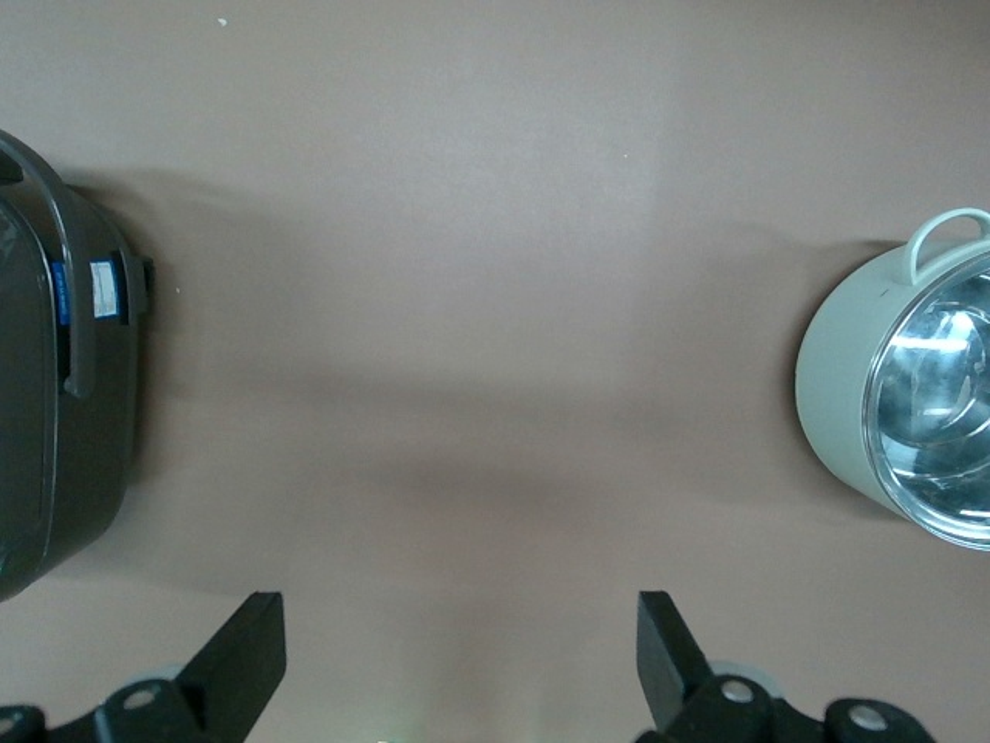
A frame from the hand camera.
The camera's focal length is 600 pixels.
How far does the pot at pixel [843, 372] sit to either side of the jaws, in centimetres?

right 28.7 centimetres

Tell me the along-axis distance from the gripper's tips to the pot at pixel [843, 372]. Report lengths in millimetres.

321 millimetres

